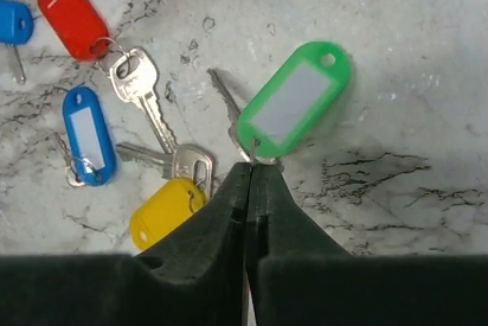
Query: Longest visible extent of the green tag?
Result: It's about 5.2 centimeters long.
Query: What is the distance between the camera and the silver key near column 133, row 71?
Result: I'd estimate 20.9 centimeters.
Query: open gripper how much for the green tag?
Result: I'd estimate 2.3 centimeters.
Query: i need the depth for the green tag
Result: Depth: 16.7 centimeters.
